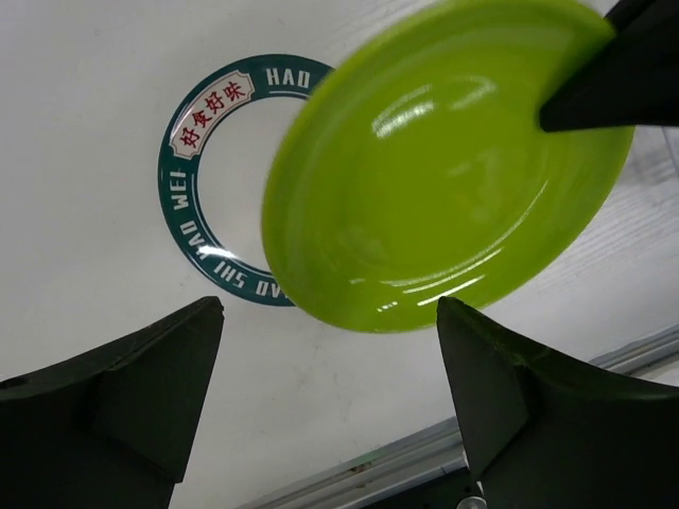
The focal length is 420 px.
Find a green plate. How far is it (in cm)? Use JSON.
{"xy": [420, 188], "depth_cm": 17.3}
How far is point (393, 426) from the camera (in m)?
0.361
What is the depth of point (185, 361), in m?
0.116
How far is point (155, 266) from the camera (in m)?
0.334
